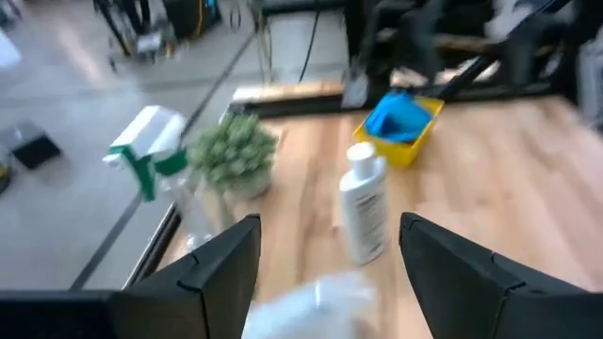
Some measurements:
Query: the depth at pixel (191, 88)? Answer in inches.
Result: Roughly 132.2 inches from the viewpoint.
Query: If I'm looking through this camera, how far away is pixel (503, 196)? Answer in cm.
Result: Depth: 46.7 centimetres.
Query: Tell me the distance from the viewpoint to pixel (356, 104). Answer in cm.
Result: Roughly 70.2 centimetres.
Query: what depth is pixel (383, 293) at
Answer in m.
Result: The camera is 0.391 metres from pixel (383, 293).
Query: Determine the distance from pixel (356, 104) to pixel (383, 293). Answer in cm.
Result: It's about 44.2 centimetres.
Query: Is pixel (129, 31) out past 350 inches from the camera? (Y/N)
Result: N
